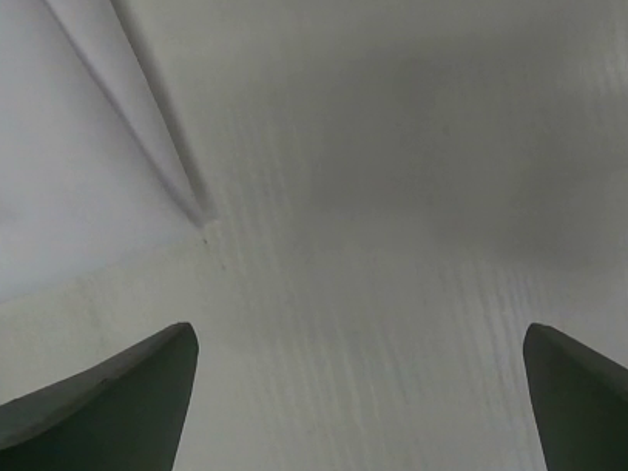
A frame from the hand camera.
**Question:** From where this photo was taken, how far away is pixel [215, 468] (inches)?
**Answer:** ~9.9 inches

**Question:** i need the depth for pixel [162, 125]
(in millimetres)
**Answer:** ~213 millimetres

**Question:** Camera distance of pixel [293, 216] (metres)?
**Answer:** ~0.211 metres

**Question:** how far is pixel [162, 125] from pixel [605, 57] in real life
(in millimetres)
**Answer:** ~142 millimetres

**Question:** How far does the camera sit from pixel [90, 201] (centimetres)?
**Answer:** ~21.7 centimetres

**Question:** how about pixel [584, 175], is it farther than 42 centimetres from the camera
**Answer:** nope

